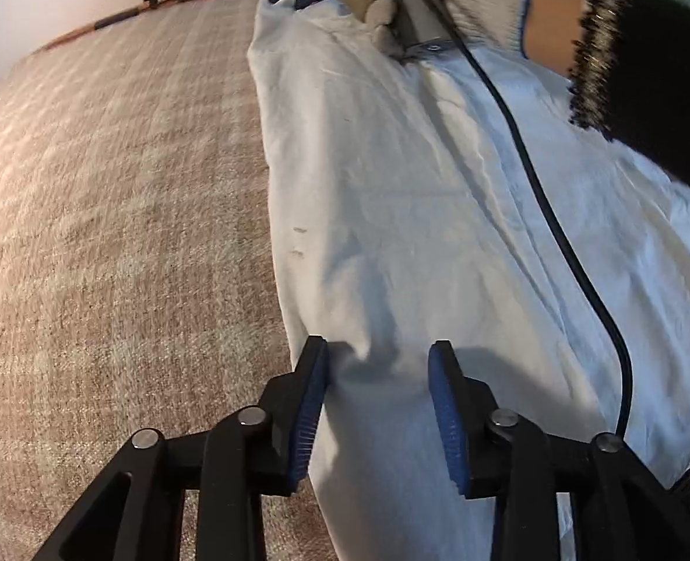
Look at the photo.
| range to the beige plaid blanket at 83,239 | 5.6 in |
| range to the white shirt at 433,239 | 5.8 in |
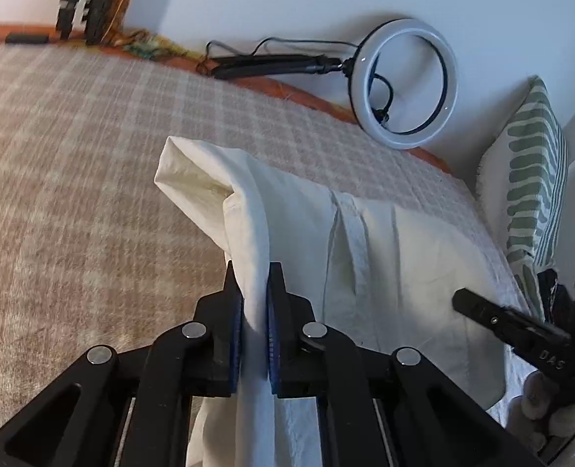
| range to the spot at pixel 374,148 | 20.1 in |
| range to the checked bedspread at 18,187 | 5.7 in |
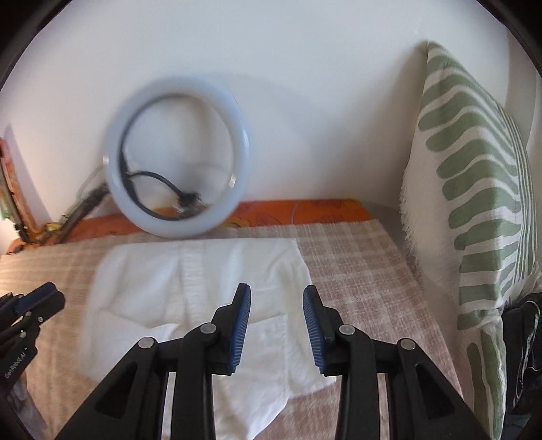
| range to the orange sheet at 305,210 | 15.9 in |
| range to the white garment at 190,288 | 8.7 in |
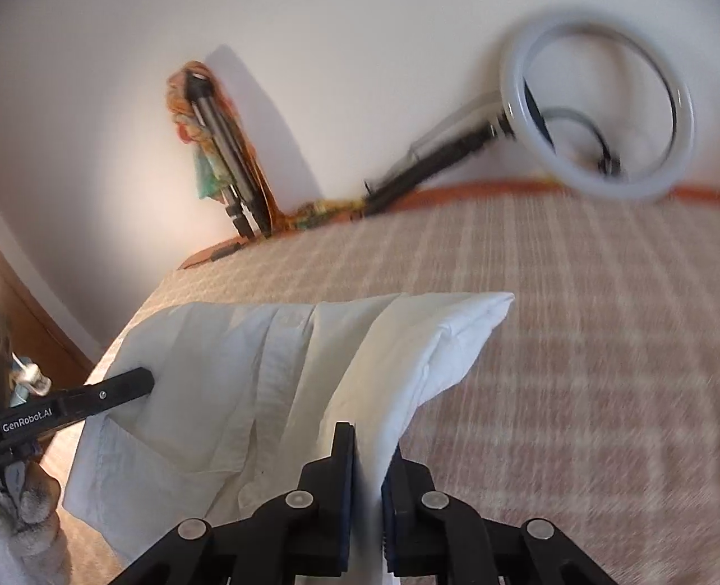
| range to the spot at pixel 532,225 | 12.9 in |
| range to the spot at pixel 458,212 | 15.3 in |
